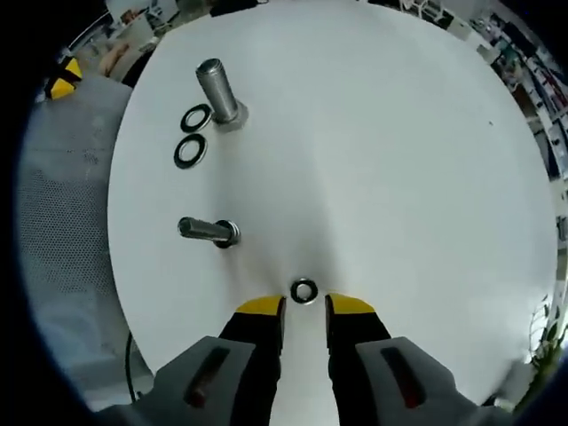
Give the depth of the small washer relative to the camera. 12.7 centimetres, roughly.
Would the small washer go between two walls 4 centimetres apart? Yes
What is the distance between the camera and the larger stud @ (216, 89)? Its depth is about 10.1 centimetres.
